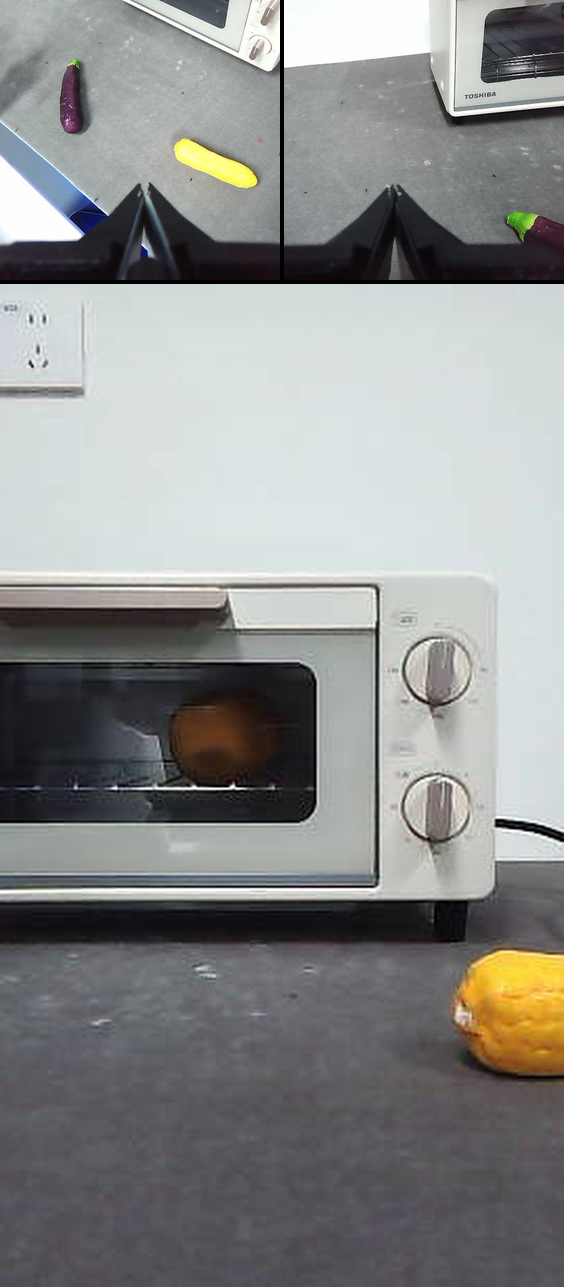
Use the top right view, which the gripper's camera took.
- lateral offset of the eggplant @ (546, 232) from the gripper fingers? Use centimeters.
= 11.9 to the right
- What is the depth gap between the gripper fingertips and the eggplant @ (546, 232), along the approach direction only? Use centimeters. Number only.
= 6.5
